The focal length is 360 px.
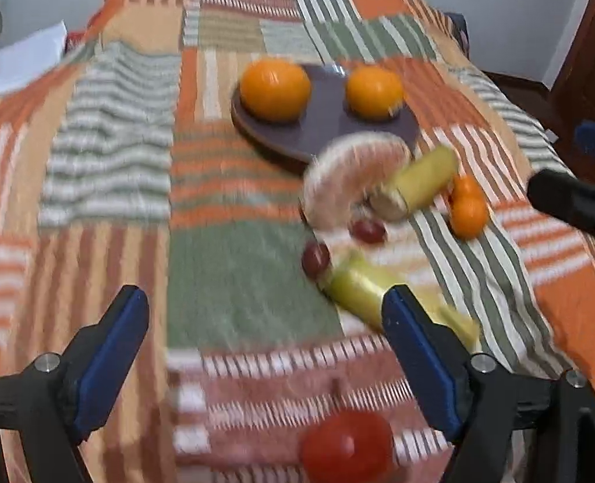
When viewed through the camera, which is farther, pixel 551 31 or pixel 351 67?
pixel 551 31

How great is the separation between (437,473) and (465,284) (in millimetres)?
147

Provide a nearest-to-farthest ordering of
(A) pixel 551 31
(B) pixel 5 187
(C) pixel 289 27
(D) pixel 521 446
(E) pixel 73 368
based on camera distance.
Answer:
(E) pixel 73 368, (D) pixel 521 446, (B) pixel 5 187, (C) pixel 289 27, (A) pixel 551 31

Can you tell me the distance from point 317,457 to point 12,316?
217mm

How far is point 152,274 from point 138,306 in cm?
12.7

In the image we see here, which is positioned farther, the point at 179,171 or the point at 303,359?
the point at 179,171

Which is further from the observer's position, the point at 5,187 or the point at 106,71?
the point at 106,71

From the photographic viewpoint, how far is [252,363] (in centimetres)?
20.0

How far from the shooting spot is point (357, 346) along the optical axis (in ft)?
0.717

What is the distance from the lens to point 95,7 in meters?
1.013

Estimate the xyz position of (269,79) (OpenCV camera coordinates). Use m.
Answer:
(-0.024, -0.143, 0.294)

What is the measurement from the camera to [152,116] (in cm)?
31.3

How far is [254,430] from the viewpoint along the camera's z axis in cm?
17.7

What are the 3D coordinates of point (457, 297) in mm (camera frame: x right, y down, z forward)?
(120, 45, 250)

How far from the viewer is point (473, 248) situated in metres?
0.288

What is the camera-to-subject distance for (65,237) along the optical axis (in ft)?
0.747

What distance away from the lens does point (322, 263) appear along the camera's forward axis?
9.44 inches

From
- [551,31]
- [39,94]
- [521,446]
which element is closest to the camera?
[521,446]

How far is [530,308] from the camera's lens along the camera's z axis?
26.0 centimetres

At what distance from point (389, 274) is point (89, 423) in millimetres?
196

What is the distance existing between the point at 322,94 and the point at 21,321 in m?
0.360

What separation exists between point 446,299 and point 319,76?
286 mm

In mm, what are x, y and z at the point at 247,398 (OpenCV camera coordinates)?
(-26, 89, 187)
